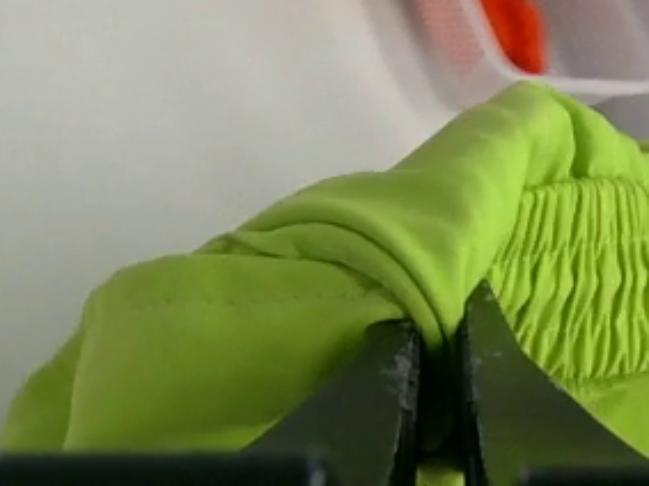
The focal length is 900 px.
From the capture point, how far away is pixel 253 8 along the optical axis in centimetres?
82.5

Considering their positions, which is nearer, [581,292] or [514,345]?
[514,345]

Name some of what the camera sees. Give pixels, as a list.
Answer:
- white mesh basket [620, 51]

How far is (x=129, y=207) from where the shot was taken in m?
0.678

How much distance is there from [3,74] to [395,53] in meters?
0.376

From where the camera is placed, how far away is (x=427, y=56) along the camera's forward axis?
35.83 inches

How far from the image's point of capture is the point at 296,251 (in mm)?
133

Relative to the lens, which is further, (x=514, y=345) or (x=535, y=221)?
(x=535, y=221)

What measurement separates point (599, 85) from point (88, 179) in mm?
519

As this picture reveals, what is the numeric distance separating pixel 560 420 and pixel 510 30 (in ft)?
3.046

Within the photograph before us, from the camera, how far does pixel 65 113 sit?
68.7cm

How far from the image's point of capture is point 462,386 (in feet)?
0.318

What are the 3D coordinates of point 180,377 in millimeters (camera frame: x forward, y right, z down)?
(129, -19, 18)

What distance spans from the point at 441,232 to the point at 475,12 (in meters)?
0.734

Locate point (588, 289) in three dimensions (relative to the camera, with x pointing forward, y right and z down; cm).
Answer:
(20.8, 6.3, 1.1)

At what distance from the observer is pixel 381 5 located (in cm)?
91.6

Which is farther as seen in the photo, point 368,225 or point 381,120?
point 381,120

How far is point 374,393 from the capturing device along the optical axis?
9.5cm
